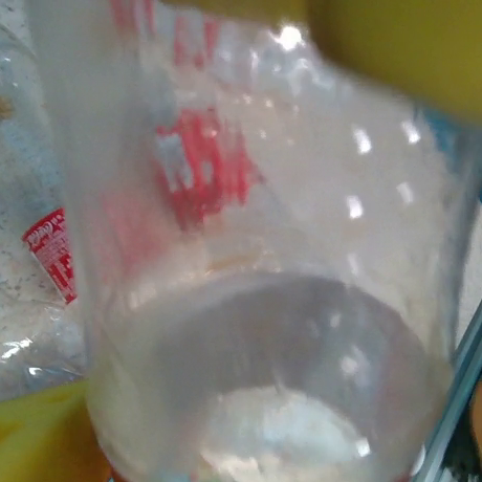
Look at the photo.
* **lateral correction for the red label located at (x=45, y=238):** left
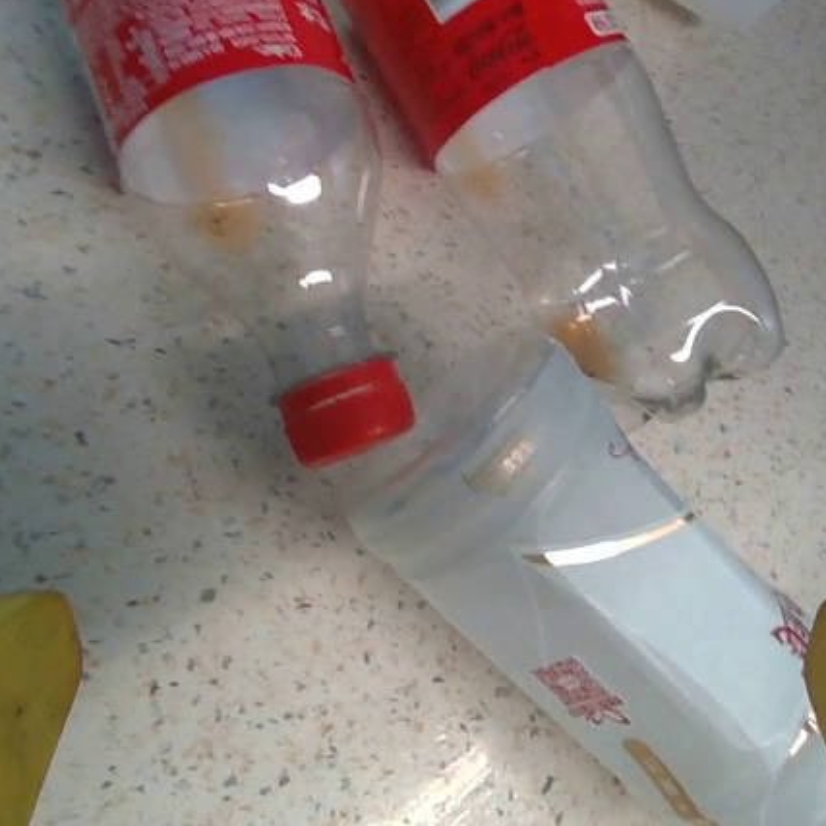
* **lateral correction for the white-labelled bottle located at (x=517, y=507):** right
